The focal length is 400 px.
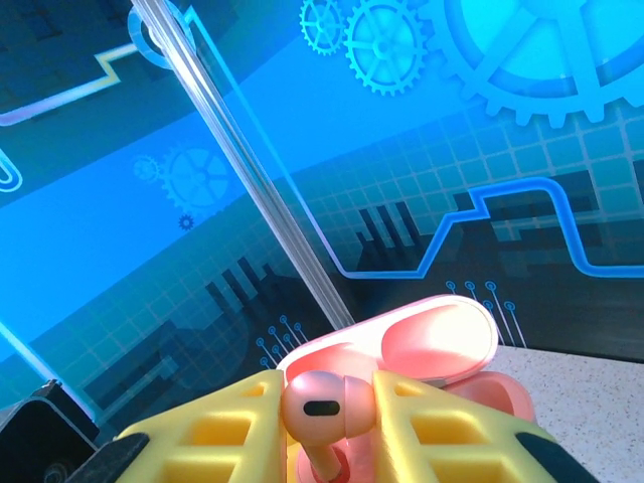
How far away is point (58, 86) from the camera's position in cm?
64.5

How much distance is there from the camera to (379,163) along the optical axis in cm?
62.8

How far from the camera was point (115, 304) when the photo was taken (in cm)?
68.0

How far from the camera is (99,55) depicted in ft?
2.244

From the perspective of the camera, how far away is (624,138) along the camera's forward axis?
40.0 cm

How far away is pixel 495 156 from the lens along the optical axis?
499 mm

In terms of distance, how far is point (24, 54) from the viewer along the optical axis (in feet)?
2.030

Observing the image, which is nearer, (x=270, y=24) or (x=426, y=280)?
(x=270, y=24)

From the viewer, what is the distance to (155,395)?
27.96 inches

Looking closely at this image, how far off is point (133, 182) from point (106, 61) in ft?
0.709

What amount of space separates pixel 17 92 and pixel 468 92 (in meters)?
0.671

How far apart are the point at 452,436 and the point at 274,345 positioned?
0.827 m

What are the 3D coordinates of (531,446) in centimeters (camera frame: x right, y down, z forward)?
(3.2, 3.1, 6.0)

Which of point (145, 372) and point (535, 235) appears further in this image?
point (145, 372)

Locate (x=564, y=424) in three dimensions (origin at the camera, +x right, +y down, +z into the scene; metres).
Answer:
(0.313, 0.233, 0.508)

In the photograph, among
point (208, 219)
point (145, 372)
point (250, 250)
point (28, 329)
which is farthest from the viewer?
point (250, 250)

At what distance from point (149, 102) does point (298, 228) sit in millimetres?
385

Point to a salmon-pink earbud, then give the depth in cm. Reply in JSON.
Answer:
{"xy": [314, 405], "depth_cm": 8.0}
